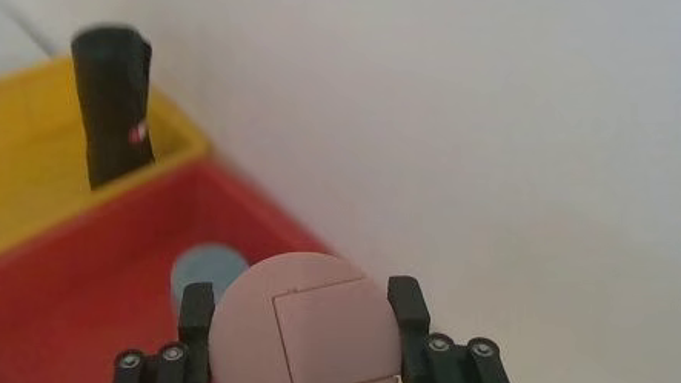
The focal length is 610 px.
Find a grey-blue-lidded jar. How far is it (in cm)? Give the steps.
Position in the image: (215, 263)
Edges: (171, 286), (245, 260)
Span in the image = sqrt((245 - 171)^2 + (286 - 260)^2) = 78 px
True span ≈ 4.8 cm
Depth = focal length * true span / span in the image = 610 * 4.8 / 78 = 37.5 cm
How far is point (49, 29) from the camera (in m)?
0.655
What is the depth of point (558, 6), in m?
0.242
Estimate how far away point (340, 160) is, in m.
0.382
